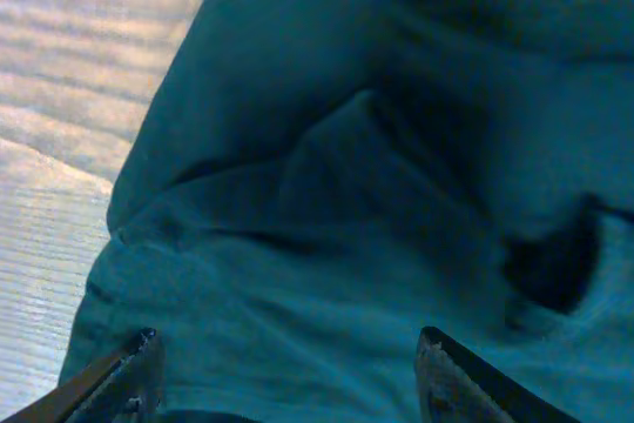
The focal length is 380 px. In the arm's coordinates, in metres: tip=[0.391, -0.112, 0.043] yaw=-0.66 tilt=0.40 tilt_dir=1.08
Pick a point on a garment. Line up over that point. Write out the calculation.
Garment: pixel (309, 222)
Where the gripper would land: (289, 290)
Error right in the image: about 0.008 m
Error up in the image: about 0.026 m
Image right, in the arm's axes = (cos(yaw), sin(yaw)) = (cos(-0.66), sin(-0.66)) = (0.790, -0.613)
Image up, in the arm's axes = (-sin(yaw), cos(yaw)) = (0.613, 0.790)
Move = error right * image right + error up * image up = 0.008 * (0.790, -0.613) + 0.026 * (0.613, 0.790) = (0.022, 0.016) m
Goal = tip + move = (0.391, -0.112) + (0.022, 0.016) = (0.413, -0.096) m
Distance to move = sqrt(0.022^2 + 0.016^2) = 0.027 m
Lined up already (within 0.02 m)? 0.027 >= 0.02, so no
